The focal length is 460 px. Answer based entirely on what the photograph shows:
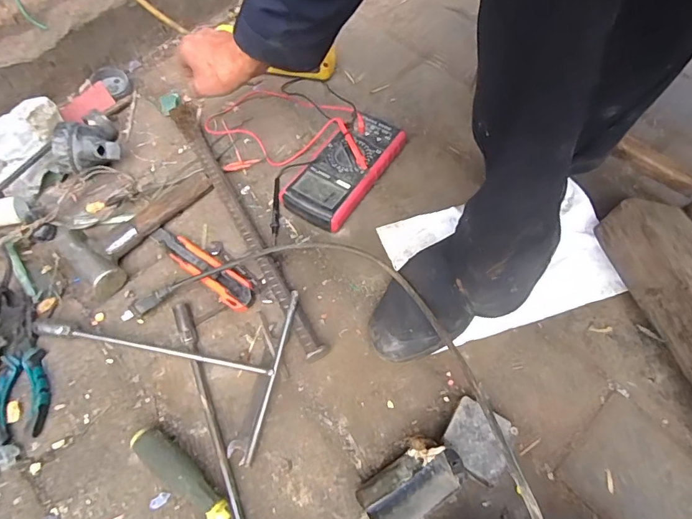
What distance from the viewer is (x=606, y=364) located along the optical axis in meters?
0.511

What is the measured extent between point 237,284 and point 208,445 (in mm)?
181

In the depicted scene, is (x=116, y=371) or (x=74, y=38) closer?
(x=116, y=371)

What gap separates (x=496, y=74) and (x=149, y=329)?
0.457 m

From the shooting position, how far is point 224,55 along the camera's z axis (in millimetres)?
513

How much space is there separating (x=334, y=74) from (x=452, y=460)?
0.592 metres

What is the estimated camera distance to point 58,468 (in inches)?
18.53

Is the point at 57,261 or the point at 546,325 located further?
the point at 57,261

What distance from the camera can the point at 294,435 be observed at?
47.7 cm

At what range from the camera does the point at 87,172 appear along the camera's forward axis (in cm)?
63.0

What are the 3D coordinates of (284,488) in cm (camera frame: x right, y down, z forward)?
(-6.0, 22.4, 45.2)

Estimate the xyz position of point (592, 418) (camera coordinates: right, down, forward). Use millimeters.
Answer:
(259, 167, 480)

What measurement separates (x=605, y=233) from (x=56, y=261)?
0.684 m

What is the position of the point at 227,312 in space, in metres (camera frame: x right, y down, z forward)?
(-0.141, 0.063, 0.550)

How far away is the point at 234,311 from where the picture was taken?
54.8 centimetres

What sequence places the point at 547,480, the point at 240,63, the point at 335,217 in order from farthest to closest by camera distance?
the point at 335,217 > the point at 240,63 > the point at 547,480

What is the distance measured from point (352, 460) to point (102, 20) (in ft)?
2.349

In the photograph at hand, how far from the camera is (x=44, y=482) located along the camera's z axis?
0.466 meters

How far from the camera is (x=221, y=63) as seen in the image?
51.7 centimetres

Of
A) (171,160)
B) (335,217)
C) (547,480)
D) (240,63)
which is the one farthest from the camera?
(171,160)

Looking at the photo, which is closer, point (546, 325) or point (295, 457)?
point (295, 457)

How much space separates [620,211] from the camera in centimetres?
52.4

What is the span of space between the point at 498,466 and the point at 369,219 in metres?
0.321
